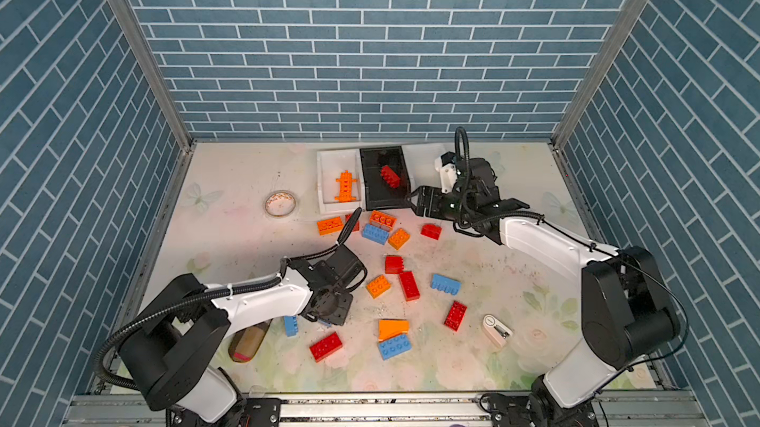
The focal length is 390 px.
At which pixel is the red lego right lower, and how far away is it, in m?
(454, 319), 0.866 m
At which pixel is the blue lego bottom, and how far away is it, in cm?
(392, 347), 82.8 cm
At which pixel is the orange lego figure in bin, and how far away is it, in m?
(346, 180), 1.117 m
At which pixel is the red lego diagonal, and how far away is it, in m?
(388, 176), 1.117 m
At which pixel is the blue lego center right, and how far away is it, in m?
(443, 284), 0.910 m
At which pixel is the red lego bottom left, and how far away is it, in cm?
(322, 348), 83.4 cm
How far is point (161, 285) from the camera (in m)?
0.939
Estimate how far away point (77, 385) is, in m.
0.791
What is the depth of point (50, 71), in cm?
72.2
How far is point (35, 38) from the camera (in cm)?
68.5
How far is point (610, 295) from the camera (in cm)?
46.8
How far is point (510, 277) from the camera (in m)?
0.955
